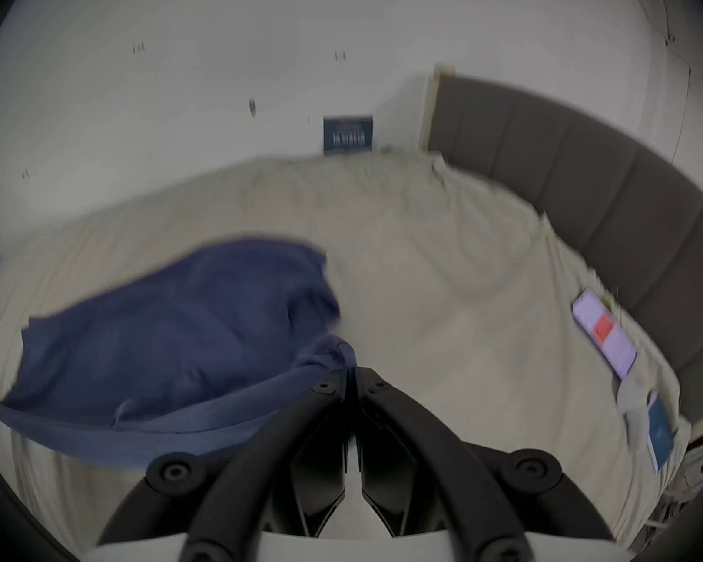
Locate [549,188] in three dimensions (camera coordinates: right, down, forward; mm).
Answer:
(409, -184, 375)

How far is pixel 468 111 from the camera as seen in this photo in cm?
51.7

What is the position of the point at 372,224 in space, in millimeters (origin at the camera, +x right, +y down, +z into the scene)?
(36, -98, 417)

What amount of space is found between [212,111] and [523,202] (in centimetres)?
84.5

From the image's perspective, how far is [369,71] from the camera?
58.7 centimetres

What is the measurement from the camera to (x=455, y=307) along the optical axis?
0.296 metres

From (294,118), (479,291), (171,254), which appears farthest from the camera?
(294,118)

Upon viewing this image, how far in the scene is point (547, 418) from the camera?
19.2 centimetres

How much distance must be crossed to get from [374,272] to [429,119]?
2.233 ft

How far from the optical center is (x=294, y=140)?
68.7 cm

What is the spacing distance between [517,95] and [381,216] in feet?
1.441

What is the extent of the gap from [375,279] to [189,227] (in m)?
0.367

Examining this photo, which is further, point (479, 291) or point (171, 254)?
point (171, 254)

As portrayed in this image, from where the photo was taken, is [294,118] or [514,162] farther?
[294,118]

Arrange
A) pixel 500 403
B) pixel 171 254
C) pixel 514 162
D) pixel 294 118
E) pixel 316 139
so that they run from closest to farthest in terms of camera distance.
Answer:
pixel 500 403, pixel 171 254, pixel 514 162, pixel 294 118, pixel 316 139

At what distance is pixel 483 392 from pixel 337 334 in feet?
0.565

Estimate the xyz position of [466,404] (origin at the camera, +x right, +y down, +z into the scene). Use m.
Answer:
(0.116, 0.127, 0.215)

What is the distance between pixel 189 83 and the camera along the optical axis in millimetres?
435

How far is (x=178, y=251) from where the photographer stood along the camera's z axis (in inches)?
14.04

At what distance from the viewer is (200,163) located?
0.621m

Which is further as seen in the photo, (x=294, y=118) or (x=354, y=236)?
(x=294, y=118)

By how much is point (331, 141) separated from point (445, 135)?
36.8 cm

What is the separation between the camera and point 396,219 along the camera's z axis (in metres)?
0.428
